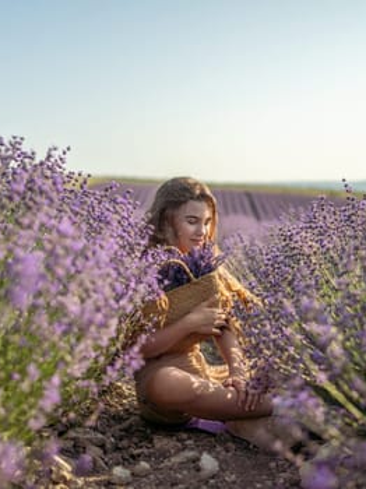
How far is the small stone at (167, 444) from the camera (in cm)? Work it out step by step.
Endpoints: (152, 442), (182, 446)
Physical span ≈ 11.7 cm
Span in the image = sqrt((182 - 152)^2 + (446 - 442)^2) = 30 px
Focal length ≈ 730 px
Depth = focal length * physical span / span in the image = 730 * 11.7 / 30 = 284.7 cm
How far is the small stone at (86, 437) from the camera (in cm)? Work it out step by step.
Endpoints: (66, 432), (107, 441)
Physical span ≈ 15.7 cm
Span in the image = sqrt((107 - 66)^2 + (441 - 432)^2) = 42 px
Depth = focal length * physical span / span in the image = 730 * 15.7 / 42 = 272.9 cm
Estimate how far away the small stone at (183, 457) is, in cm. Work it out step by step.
Endpoints: (164, 462), (198, 453)
Physical span ≈ 13.0 cm
Span in the image = sqrt((198 - 164)^2 + (462 - 453)^2) = 35 px
Depth = focal length * physical span / span in the image = 730 * 13.0 / 35 = 271.1 cm
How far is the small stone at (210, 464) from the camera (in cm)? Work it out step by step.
Endpoints: (206, 452), (206, 477)
Physical span ≈ 8.7 cm
Span in the image = 477 - 452 = 25 px
Depth = focal length * physical span / span in the image = 730 * 8.7 / 25 = 254.0 cm
